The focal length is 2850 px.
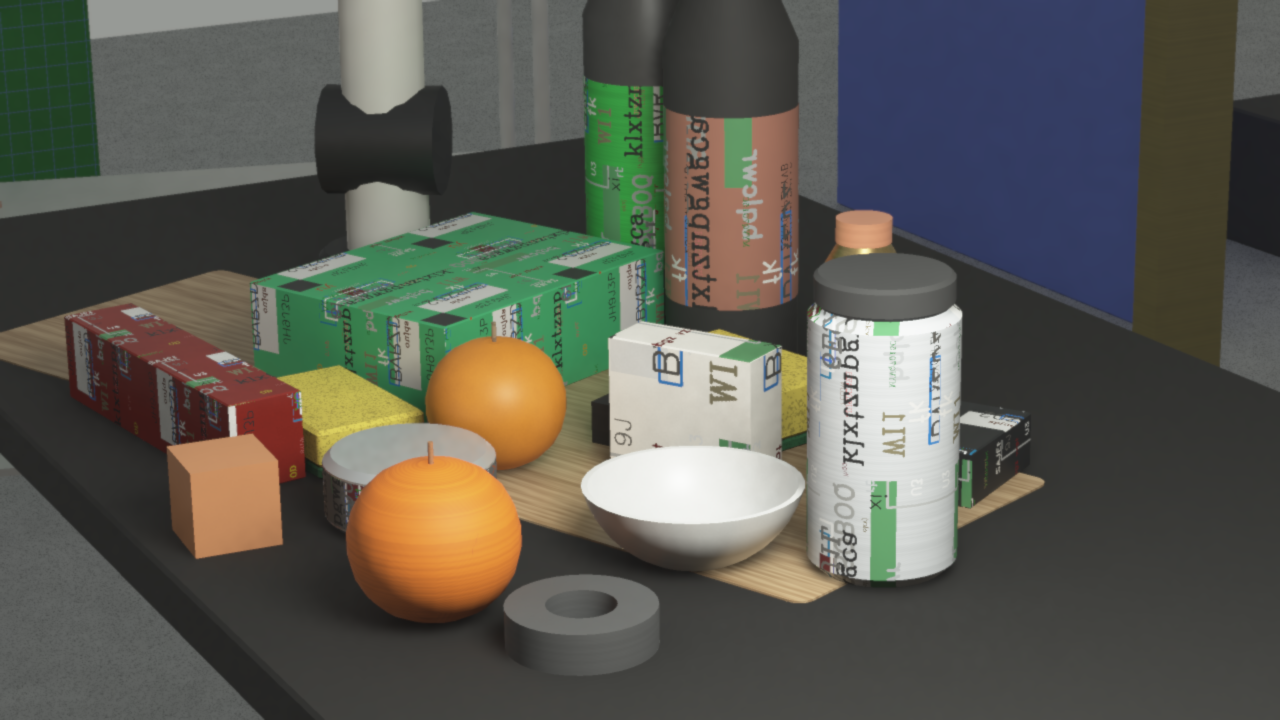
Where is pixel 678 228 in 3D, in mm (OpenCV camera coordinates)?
(22, -74, 1600)

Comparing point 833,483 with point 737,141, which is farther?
point 737,141

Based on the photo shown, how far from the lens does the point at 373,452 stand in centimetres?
139.5

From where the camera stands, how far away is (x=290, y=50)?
589.2 cm

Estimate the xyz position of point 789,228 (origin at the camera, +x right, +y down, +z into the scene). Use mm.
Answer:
(84, -74, 1603)

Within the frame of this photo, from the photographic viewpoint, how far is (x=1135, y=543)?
136.4 centimetres

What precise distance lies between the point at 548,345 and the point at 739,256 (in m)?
0.118

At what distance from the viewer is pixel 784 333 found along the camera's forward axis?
1.618 meters

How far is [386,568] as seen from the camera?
1250 mm

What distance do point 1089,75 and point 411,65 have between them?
2425 mm

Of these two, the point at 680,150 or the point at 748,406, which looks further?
the point at 680,150

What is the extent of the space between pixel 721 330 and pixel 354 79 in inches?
11.42

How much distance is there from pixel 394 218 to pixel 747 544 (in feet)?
1.585

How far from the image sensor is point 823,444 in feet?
4.268

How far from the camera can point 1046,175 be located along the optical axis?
13.521 ft

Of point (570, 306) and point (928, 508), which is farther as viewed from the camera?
point (570, 306)

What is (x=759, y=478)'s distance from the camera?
138.1 cm
